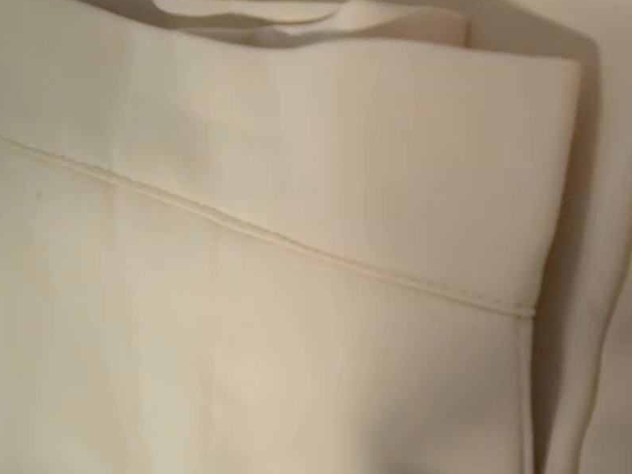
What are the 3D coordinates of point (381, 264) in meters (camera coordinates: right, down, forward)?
(0.012, 0.005, 0.099)

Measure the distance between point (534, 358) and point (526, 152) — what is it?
3.4 centimetres

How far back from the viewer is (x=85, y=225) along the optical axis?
0.533 ft

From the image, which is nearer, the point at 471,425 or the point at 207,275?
the point at 471,425

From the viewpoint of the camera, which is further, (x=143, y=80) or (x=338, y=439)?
(x=143, y=80)

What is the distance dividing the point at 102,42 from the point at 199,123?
0.124 feet

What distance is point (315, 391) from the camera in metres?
0.112

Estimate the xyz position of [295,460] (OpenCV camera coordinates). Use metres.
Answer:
(-0.004, 0.044, 0.118)

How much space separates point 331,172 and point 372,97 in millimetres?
15

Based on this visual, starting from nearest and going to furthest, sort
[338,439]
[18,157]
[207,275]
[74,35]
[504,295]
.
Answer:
[504,295], [338,439], [207,275], [74,35], [18,157]

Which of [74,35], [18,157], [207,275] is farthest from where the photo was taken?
[18,157]

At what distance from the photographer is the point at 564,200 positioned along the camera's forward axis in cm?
8.2

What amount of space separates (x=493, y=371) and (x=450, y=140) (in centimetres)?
3.8

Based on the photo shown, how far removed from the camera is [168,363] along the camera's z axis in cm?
14.3

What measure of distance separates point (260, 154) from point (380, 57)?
1.25 inches

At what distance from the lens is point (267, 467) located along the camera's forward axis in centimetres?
12.3

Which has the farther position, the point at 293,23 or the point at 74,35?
the point at 74,35

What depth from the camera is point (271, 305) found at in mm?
117

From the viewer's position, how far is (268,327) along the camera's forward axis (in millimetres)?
119

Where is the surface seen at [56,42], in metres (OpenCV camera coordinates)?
(-0.057, -0.042, 0.165)

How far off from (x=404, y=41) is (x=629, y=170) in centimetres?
4.2

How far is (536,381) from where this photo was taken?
88 millimetres

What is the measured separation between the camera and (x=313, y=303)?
0.110m
